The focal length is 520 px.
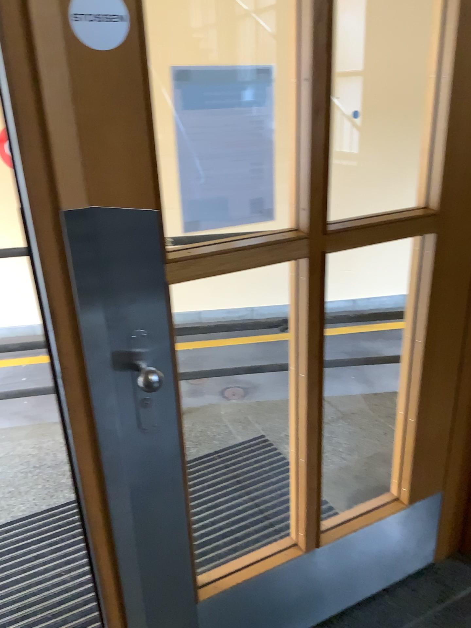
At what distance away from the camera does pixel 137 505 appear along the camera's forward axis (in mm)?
1153

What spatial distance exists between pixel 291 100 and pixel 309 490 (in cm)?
97

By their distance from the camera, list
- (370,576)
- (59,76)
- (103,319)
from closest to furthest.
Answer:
(59,76) → (103,319) → (370,576)

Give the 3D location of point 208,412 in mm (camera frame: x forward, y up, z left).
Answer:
(2762, -554, 137)

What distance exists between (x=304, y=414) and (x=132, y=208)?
2.22 ft

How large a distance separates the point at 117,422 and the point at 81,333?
21cm

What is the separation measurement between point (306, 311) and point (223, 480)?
4.09ft

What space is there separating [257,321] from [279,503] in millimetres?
868

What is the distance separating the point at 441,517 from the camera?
1.73m

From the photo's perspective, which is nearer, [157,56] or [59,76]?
[59,76]

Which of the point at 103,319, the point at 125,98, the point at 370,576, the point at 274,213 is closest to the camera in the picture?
the point at 125,98

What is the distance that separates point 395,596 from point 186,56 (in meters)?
1.68

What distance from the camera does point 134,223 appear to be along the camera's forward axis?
95cm

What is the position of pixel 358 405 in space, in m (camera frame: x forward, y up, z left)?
(2.72, -0.51, -0.64)

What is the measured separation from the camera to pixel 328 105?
1058 mm

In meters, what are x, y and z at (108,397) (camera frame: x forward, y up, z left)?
(1.04, -0.18, 0.25)

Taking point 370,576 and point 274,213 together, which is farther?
point 370,576

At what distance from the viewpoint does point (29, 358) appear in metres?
2.51

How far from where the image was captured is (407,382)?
58.3 inches

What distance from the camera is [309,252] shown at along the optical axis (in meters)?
1.14

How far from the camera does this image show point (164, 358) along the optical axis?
1.04 metres

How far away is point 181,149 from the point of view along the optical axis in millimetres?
990

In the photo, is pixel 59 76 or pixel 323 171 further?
pixel 323 171
